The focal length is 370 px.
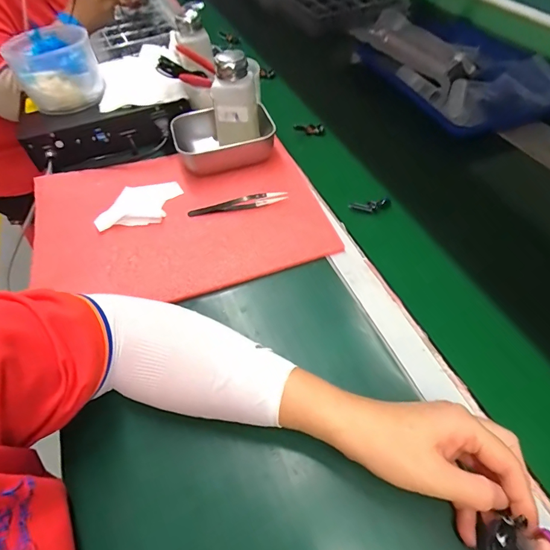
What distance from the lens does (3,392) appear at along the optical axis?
223 mm

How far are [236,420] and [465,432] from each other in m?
0.167

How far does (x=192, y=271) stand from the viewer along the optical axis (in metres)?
0.412

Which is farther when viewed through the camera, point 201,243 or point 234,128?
point 234,128

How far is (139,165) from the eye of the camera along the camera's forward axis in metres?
0.527

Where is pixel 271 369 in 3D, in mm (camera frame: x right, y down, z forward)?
(-3, 73, 285)

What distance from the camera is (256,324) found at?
375mm

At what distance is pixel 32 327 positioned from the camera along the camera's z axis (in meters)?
0.239

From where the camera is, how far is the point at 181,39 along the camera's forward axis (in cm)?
57.3

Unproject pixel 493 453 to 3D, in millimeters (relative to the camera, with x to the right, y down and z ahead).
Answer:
(142, 116, 240)

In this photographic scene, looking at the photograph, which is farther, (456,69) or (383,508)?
(456,69)

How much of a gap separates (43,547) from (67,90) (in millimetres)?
528

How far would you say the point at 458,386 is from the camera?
1.066 feet

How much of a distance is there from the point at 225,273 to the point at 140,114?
0.961 feet

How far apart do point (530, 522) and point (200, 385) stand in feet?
0.767

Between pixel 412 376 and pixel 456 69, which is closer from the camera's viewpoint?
pixel 412 376

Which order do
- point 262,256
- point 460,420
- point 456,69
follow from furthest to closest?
point 456,69 > point 262,256 > point 460,420

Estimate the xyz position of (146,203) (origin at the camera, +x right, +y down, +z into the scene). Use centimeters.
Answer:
(-16.3, -9.0, 46.7)

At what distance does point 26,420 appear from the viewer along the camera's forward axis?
9.54 inches

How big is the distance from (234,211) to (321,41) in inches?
24.66

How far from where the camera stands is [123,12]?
0.812m

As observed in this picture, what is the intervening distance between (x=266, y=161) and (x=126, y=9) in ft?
1.980

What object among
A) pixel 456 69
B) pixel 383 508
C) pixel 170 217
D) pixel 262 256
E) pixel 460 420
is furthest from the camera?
pixel 456 69
